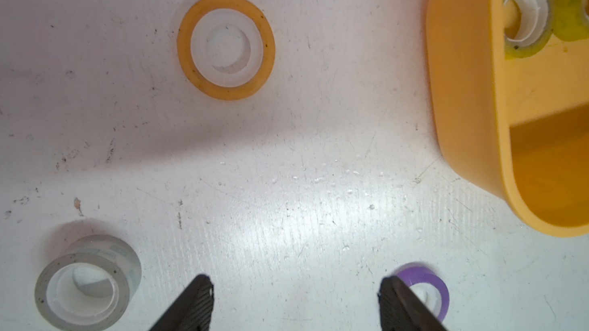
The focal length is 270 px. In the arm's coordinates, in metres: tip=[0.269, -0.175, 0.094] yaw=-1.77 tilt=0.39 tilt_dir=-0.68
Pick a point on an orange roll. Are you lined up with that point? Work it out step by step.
Orange roll: pixel (227, 44)
Where the gripper would land: (269, 204)
Gap right in the image ≈ -0.023 m
Gap up in the image ≈ 0.094 m
Image right, in the arm's axes = (cos(yaw), sin(yaw)) = (cos(-1.77), sin(-1.77)) = (-0.198, -0.980)
Image up, in the arm's axes = (-sin(yaw), cos(yaw)) = (0.980, -0.198)
Move = gap right × image right + gap up × image up = -0.023 × (-0.198, -0.980) + 0.094 × (0.980, -0.198) = (0.097, 0.004) m
New position = tip + move = (0.269, -0.175) + (0.097, 0.004) = (0.366, -0.171) m
Length of the move = √(0.097² + 0.004²) = 0.097 m
Lined up (within 0.02 m)? 0.097 ≥ 0.02, so no
